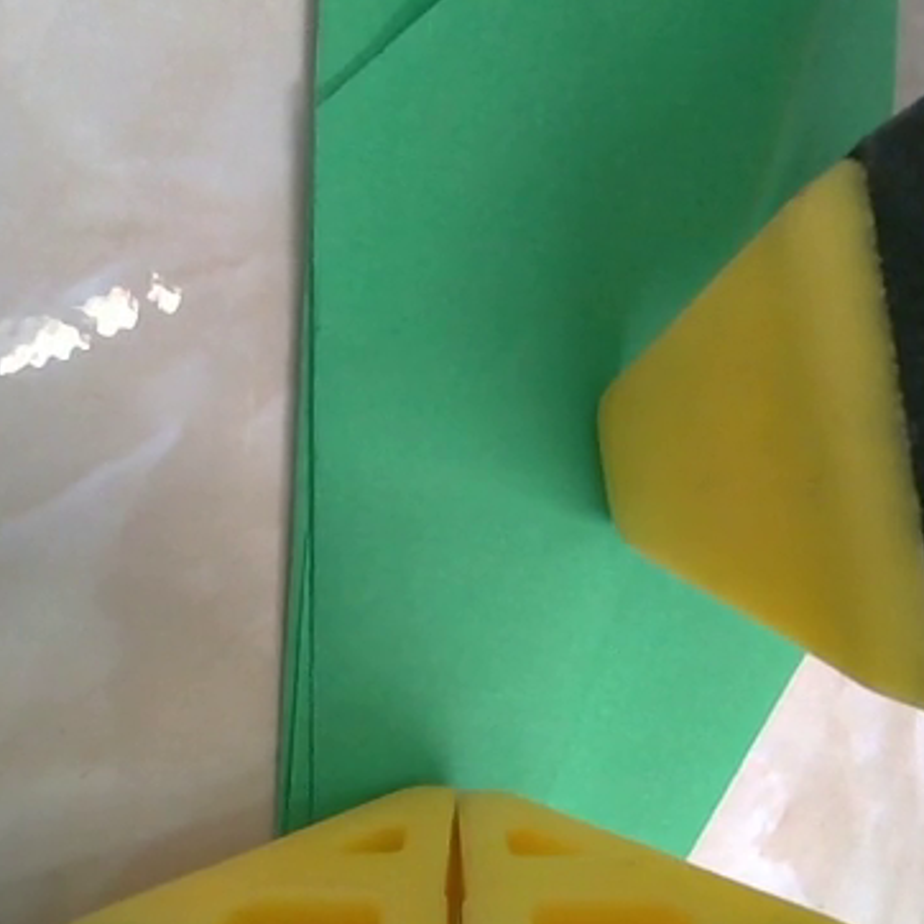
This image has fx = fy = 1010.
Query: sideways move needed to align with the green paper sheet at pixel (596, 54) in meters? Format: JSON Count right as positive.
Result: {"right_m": 0.013}
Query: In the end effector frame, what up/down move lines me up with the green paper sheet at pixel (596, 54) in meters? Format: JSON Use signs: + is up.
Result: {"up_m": 0.065}
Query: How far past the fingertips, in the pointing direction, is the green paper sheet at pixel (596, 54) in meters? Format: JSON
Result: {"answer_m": 0.039}
